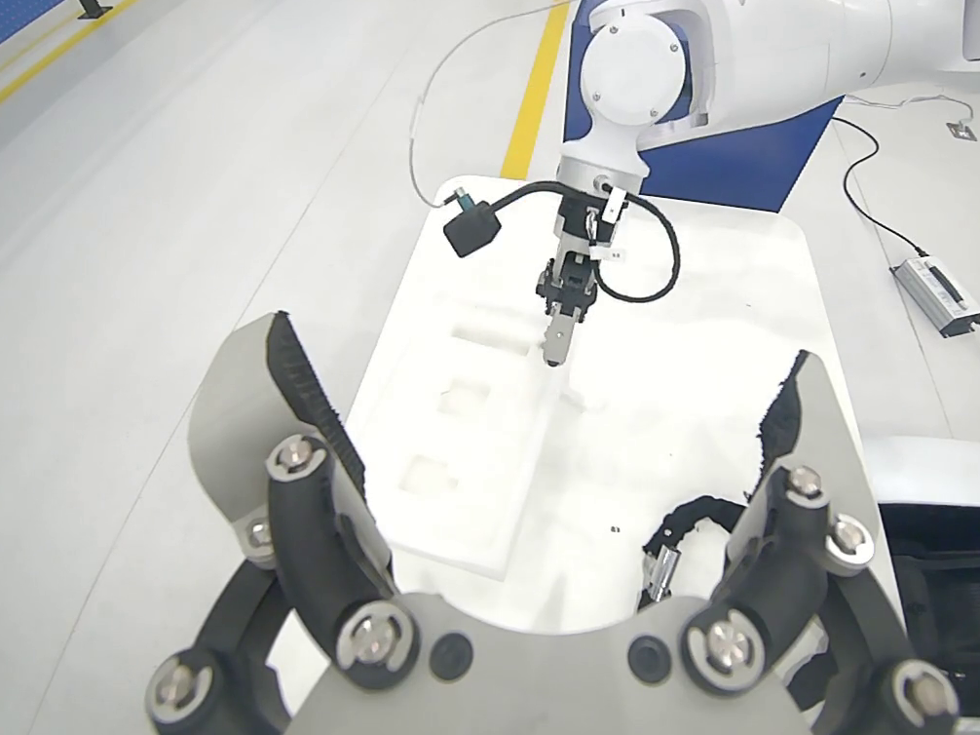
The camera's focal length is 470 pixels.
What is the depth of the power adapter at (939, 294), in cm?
142.5
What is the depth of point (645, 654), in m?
0.061
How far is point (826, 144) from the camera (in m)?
1.974
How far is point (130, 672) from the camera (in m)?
0.832
